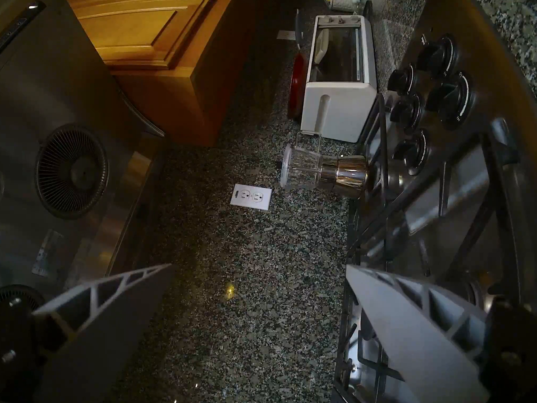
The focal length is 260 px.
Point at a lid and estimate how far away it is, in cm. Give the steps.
Location: (288, 149)
Opposite edges: (282, 187), (288, 143)
Span in pixels = sqrt((288 - 282)^2 + (187 - 143)^2) = 44 px
True span: about 9.8 cm
Depth = focal length * true span / span in pixels = 260 * 9.8 / 44 = 57.9 cm
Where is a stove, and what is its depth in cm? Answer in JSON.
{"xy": [464, 206], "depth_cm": 21.2}
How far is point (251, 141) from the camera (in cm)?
84.5
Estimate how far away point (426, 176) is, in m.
0.279
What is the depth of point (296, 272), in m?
0.655
